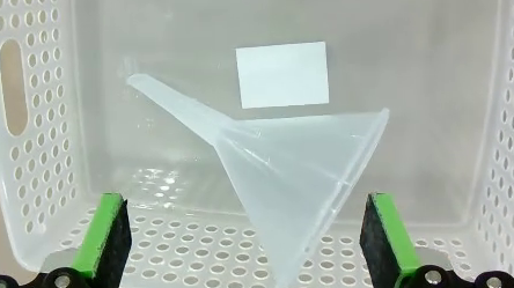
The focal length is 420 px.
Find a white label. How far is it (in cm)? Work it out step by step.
Pixel: (283, 73)
Edge pixels: (238, 78), (327, 72)
Apparent span = √((327 − 238)² + (78 − 72)²) = 89 px
True span ≈ 5.1 cm
Distance = focal length × true span ÷ apparent span = 420 × 5.1 ÷ 89 = 24.1 cm
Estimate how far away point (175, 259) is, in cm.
22.9
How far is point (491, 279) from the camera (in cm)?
8.2
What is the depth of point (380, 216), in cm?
12.0
